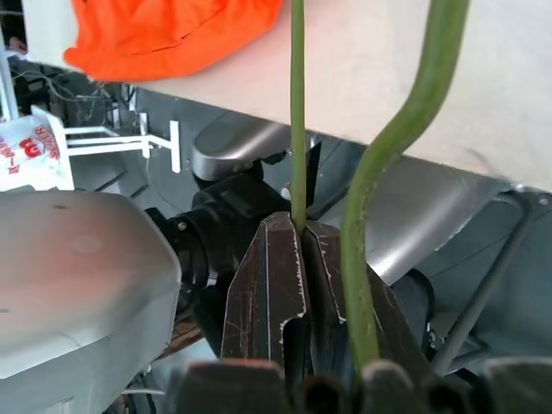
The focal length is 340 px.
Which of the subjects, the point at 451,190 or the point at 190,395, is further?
the point at 451,190

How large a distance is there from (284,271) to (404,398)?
2.8cm

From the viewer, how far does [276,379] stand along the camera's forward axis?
47mm

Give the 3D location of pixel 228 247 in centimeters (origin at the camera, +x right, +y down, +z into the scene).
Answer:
(-4.1, 3.8, 31.5)

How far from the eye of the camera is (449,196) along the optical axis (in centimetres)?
30.7

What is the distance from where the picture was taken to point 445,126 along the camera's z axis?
12.6 cm

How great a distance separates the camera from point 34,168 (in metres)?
1.43

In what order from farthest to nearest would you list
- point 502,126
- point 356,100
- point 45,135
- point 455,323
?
point 45,135
point 455,323
point 356,100
point 502,126

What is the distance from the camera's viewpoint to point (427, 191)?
306 millimetres

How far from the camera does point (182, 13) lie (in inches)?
9.78

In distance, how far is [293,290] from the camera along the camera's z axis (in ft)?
0.20

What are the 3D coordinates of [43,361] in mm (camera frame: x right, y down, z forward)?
(-120, 82, 176)

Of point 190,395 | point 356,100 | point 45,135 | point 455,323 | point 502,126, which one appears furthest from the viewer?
point 45,135

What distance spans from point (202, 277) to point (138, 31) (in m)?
0.22

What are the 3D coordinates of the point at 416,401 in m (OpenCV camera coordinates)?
(0.022, 0.029, 0.050)

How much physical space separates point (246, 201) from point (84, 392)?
0.21 m

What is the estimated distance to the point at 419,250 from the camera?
299 millimetres

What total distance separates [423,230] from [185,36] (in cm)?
25.2

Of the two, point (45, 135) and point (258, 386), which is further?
point (45, 135)

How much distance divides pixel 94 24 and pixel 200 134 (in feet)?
0.56

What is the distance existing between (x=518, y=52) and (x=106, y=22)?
33.7cm

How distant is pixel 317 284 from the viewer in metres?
0.07

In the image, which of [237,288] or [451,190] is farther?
[451,190]
